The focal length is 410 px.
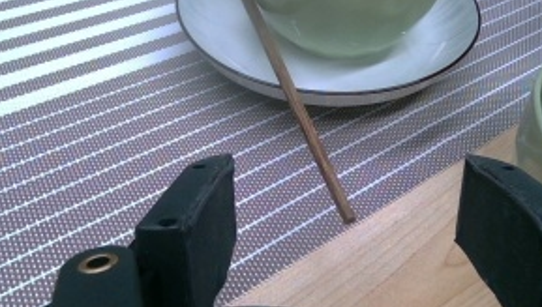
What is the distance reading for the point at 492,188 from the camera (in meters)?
0.080

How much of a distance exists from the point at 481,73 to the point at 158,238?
0.241 meters

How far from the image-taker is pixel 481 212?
0.085 m

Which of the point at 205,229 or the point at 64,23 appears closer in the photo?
the point at 205,229

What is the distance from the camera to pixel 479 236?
0.085 m

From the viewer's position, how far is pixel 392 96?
7.78 inches

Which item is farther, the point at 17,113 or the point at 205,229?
the point at 17,113

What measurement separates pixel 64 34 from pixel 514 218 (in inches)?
10.95

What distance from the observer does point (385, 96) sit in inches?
7.66

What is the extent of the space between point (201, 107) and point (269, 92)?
46mm

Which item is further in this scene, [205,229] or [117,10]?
[117,10]

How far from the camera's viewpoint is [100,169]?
20.2 centimetres

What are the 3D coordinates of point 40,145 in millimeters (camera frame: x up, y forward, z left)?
(4, 212, 114)

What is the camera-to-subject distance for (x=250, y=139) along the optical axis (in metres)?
0.213

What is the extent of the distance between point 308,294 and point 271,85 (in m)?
0.096

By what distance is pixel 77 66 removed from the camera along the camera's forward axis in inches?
9.86

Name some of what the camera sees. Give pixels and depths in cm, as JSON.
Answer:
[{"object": "striped mat", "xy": [51, 124], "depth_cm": 22.1}, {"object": "white plate", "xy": [436, 49], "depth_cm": 23.8}, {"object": "single chopstick", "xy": [286, 77], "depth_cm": 18.6}]

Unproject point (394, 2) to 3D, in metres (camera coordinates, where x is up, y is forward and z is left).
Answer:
(0.071, 0.187, -0.058)
